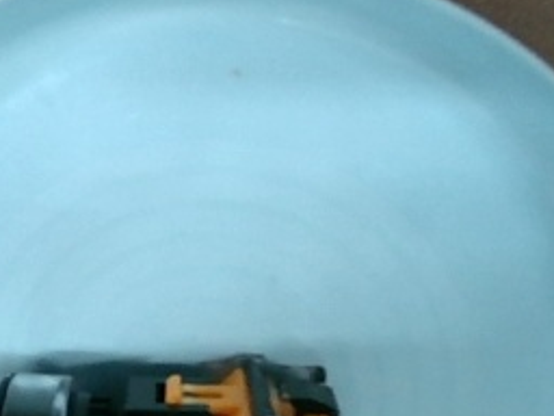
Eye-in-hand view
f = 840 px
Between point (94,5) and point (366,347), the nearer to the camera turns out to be point (94,5).
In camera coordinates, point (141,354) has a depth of 7 inches.
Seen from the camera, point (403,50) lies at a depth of 6 inches.
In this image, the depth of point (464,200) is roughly 7 inches.
